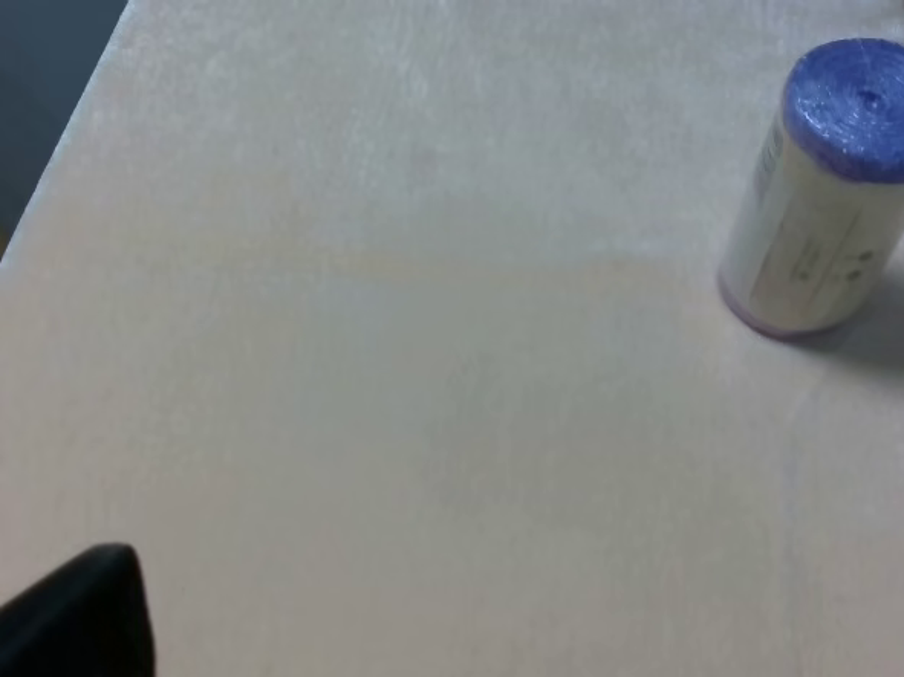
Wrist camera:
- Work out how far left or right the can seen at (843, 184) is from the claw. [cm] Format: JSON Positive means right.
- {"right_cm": 11.9}
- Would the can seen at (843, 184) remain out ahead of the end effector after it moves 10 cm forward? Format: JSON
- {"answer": true}
